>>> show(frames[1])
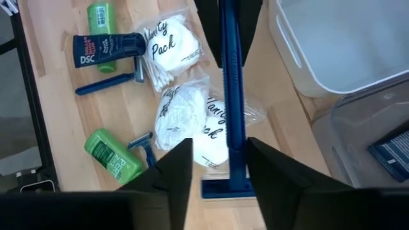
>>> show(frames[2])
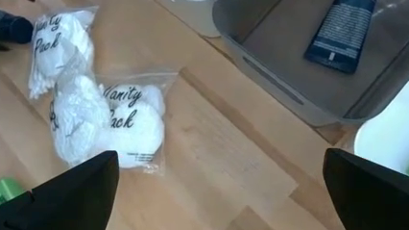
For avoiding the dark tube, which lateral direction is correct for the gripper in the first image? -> Right.
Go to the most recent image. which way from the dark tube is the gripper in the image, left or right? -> Left.
